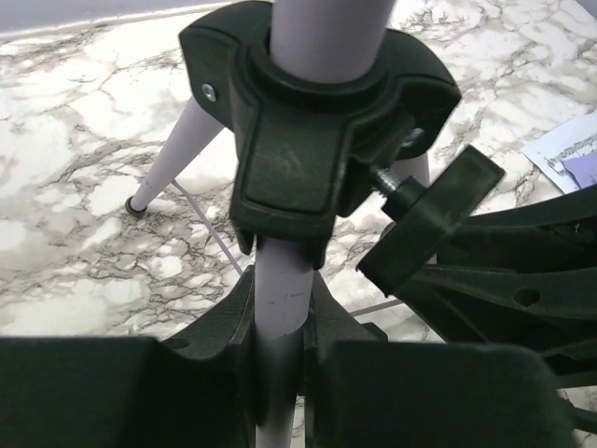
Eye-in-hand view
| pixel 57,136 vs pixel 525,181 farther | Pixel 525,181 |
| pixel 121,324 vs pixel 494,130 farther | Pixel 494,130 |
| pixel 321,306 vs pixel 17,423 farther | Pixel 321,306 |
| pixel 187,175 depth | 15 inches |
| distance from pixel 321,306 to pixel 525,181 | 18 inches |
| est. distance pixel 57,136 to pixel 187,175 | 6 inches |
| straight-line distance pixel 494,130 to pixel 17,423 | 22 inches |
